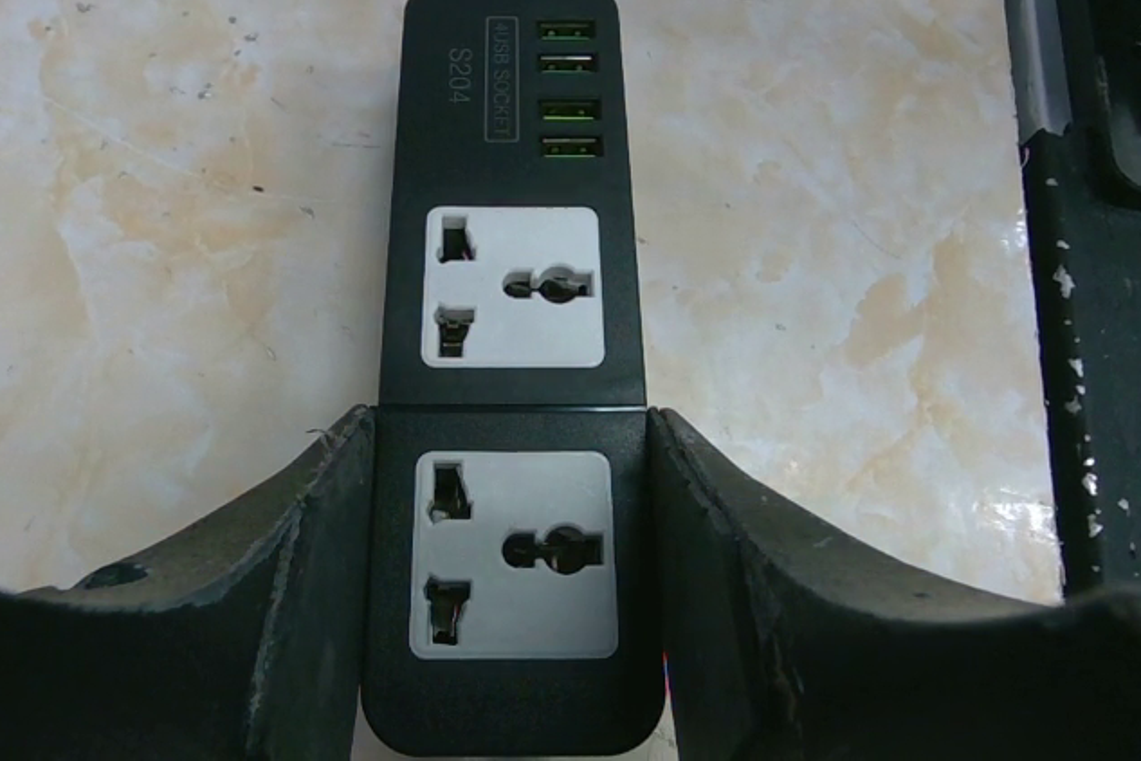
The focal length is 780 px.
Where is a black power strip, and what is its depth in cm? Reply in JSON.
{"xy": [511, 101], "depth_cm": 16.0}
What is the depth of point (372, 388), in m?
0.172
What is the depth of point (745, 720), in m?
0.082
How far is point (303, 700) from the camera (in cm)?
8.5
